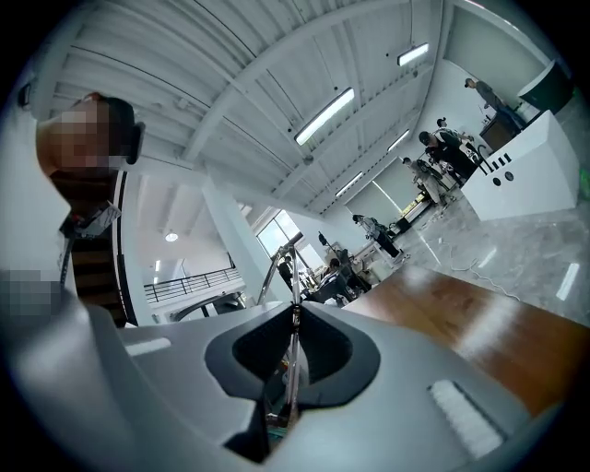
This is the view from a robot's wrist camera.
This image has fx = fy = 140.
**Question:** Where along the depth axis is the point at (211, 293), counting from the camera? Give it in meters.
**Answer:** ~5.68 metres

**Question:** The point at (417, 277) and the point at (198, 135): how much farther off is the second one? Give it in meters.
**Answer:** ~0.59 metres

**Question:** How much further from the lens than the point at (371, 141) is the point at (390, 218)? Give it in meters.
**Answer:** ~1.17 metres

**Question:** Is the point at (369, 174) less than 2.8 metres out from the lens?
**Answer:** Nope

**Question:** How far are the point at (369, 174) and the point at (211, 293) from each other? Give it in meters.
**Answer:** ~8.43 metres

